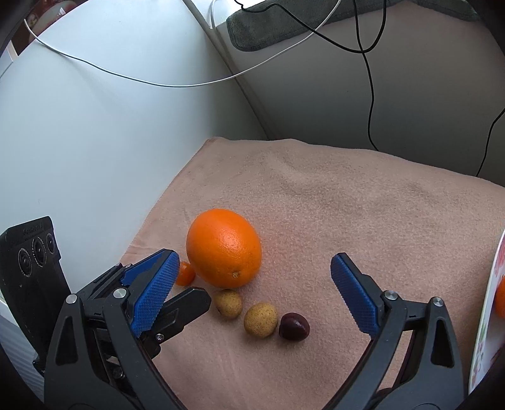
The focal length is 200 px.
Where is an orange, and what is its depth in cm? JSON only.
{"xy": [223, 245], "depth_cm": 13.7}
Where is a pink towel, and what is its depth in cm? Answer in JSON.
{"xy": [398, 198], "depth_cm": 14.1}
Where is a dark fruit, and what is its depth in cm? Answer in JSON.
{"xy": [293, 328], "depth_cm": 11.3}
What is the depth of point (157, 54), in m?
0.226
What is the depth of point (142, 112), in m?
0.243
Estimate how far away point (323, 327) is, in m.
0.116
